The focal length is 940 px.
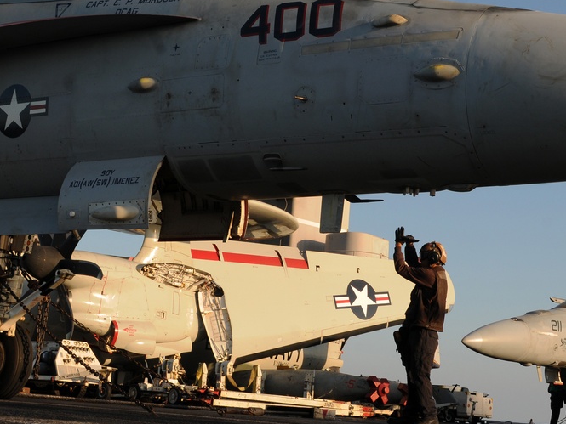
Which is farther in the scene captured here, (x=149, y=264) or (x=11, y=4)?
(x=149, y=264)

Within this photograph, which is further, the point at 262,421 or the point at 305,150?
the point at 262,421

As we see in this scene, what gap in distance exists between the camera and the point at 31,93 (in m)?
8.51

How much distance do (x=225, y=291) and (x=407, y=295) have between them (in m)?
5.34

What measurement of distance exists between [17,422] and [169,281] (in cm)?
1431

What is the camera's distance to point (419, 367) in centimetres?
796

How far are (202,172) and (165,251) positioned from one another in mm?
11827

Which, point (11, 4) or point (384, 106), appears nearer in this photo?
point (384, 106)

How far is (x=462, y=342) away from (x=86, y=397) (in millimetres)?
7866

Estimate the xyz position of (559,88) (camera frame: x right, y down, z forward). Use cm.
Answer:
(191, -85, 653)

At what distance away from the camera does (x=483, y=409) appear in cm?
2585

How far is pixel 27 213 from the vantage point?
863 cm

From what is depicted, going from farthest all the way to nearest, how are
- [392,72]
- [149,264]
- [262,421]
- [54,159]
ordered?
[149,264] > [262,421] > [54,159] > [392,72]

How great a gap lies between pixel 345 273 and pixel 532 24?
16822mm

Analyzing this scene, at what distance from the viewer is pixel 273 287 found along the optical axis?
72.3 feet

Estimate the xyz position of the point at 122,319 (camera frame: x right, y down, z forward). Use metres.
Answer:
(-3.20, 2.16, 18.95)

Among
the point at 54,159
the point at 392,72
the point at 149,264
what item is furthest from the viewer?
the point at 149,264

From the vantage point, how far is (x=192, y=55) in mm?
7902

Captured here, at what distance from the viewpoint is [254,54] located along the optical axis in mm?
7661

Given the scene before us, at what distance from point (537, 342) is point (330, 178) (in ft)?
45.8

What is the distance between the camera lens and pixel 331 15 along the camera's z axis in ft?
24.8

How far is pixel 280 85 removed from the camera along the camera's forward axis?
7.47 meters

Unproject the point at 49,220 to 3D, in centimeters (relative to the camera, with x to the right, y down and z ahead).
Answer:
(-208, 8, 841)
